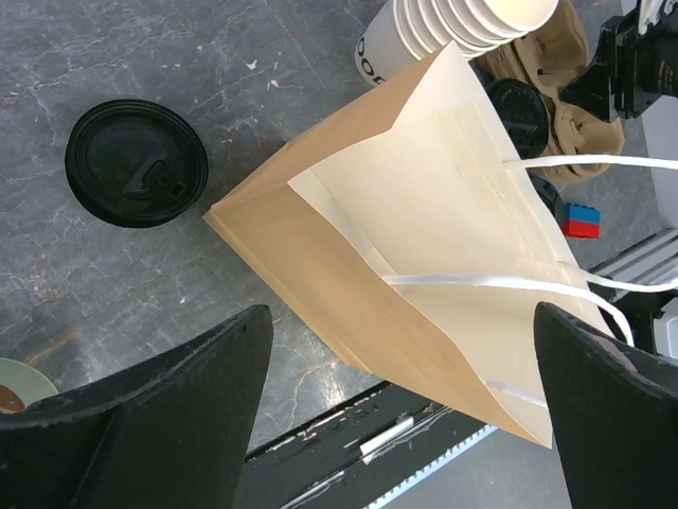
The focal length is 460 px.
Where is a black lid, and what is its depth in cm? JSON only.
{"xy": [136, 153], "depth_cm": 34.6}
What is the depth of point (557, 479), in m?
0.663
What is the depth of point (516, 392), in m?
0.246
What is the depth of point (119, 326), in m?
0.383
